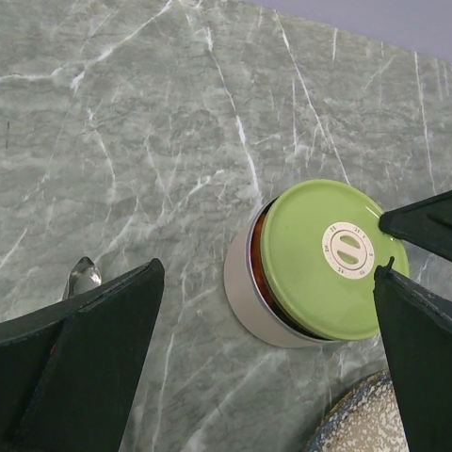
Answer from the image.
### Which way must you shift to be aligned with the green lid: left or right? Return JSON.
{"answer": "right"}

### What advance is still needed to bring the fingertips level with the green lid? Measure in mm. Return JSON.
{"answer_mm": 73}

